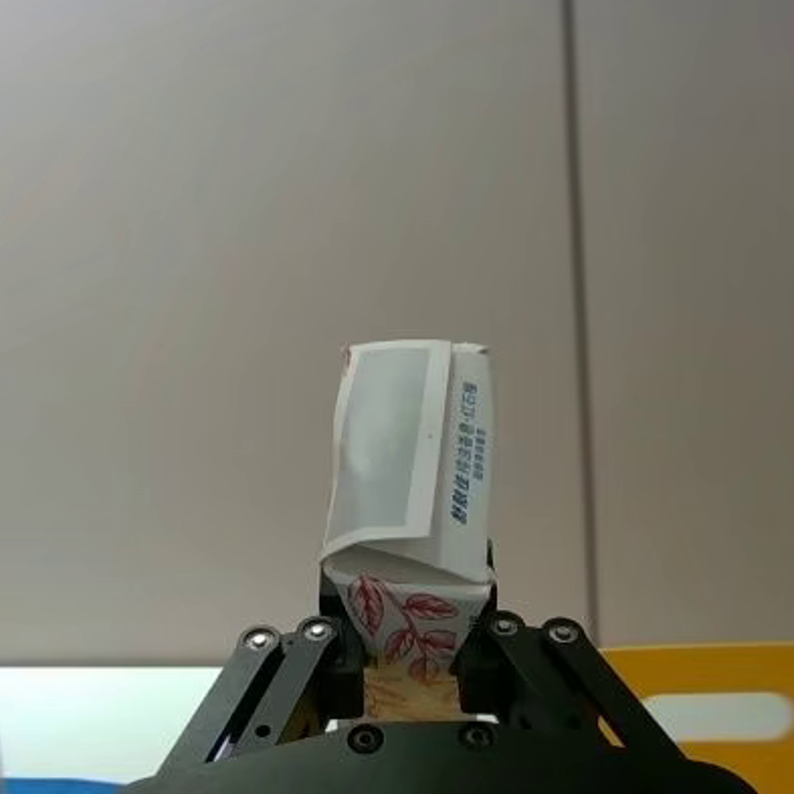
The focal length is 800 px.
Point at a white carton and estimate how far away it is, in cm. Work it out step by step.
Pixel: (403, 560)
Opposite edges: (408, 342), (408, 669)
Apparent span = 669 - 342 = 327 px
Real span ~ 6.8 cm
Depth = focal length * real span / apparent span = 800 * 6.8 / 327 = 16.6 cm
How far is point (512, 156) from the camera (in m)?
0.44
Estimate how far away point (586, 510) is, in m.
0.50
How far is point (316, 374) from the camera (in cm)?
49.7
